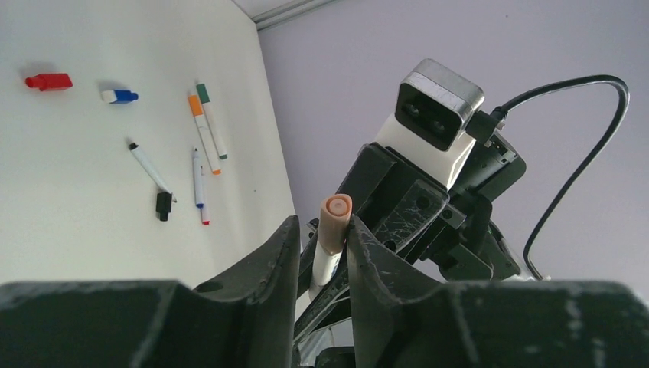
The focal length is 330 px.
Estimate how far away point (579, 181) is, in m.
0.678
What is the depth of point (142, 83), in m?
0.406
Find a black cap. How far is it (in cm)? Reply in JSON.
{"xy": [163, 203], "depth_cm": 38.3}
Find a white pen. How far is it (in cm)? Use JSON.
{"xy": [138, 153], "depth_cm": 36.9}
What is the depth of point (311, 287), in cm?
19.5
